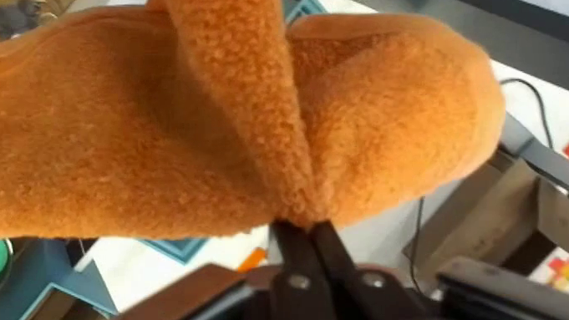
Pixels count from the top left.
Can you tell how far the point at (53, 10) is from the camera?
65.9 cm
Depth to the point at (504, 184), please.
178.5 cm
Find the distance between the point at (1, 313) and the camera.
57.5 cm
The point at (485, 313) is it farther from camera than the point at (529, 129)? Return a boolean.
false
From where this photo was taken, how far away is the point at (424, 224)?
191.9 cm
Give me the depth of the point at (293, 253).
13.5 cm
